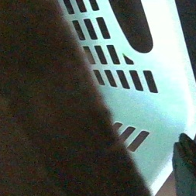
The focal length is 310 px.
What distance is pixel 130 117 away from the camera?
322 millimetres

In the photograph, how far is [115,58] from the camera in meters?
0.29

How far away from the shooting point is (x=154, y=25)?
0.828ft

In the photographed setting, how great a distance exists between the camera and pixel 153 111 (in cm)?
30.9

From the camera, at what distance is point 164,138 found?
29.6 centimetres

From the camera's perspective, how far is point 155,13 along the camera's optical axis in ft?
0.81

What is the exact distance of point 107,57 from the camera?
29.7 cm

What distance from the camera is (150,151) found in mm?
289

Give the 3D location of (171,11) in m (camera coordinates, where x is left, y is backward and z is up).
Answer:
(-0.059, -0.243, 0.069)

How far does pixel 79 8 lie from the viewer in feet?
0.91
